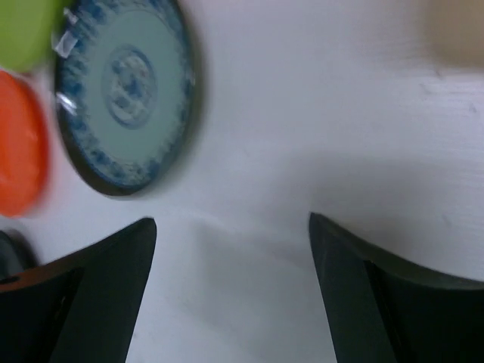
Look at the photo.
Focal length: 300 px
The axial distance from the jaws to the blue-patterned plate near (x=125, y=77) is 118mm.
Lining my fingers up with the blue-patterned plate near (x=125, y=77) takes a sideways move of 81mm to the left.
